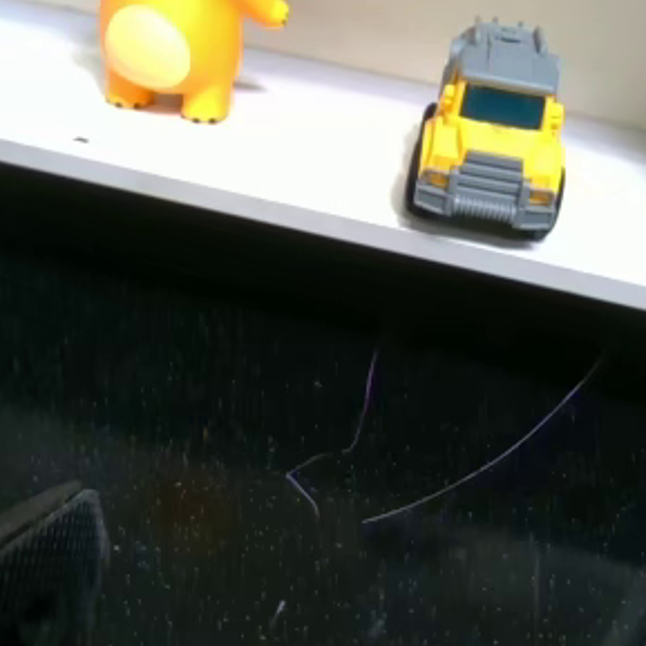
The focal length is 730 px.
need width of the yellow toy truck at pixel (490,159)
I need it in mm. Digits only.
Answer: 53
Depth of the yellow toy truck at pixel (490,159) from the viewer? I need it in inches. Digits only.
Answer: 10.8
